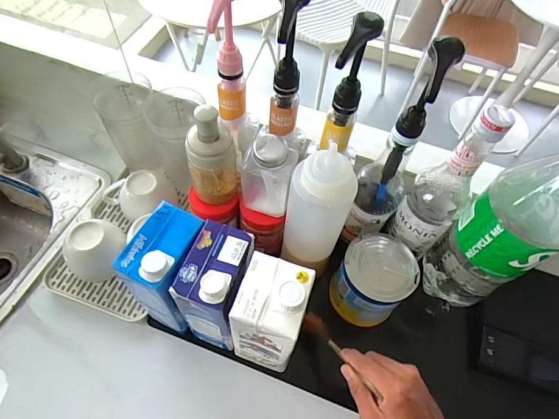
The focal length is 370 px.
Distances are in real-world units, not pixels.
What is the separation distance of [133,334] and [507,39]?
5.989ft

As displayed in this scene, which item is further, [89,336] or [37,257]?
[37,257]

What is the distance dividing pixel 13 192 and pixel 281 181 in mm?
577

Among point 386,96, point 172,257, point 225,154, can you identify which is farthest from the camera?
point 386,96

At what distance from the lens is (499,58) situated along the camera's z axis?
5.145 feet

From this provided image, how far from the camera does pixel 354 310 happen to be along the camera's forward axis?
510 mm

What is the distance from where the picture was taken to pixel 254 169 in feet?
1.44

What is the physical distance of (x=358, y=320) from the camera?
53.0 cm

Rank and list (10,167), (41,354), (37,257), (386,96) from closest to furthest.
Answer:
(41,354) < (37,257) < (10,167) < (386,96)

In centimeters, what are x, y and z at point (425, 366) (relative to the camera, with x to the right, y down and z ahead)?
(25.8, 27.8, 64.6)

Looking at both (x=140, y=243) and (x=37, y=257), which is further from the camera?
(x=37, y=257)

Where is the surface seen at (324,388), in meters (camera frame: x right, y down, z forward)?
(0.069, 0.275, 0.560)

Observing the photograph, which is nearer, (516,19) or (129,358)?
(129,358)

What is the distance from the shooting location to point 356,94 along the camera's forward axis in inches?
15.98

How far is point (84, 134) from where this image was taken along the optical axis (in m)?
0.69

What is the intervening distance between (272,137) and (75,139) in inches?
18.48

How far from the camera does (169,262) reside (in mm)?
383

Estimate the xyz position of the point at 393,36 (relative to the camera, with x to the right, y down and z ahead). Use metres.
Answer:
(0.554, -0.844, 1.780)

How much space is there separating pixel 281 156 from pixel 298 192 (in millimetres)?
49

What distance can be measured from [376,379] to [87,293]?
427mm

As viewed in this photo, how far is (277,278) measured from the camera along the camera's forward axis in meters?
0.38

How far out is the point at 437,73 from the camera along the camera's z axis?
12.47 inches

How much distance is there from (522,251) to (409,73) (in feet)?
5.65
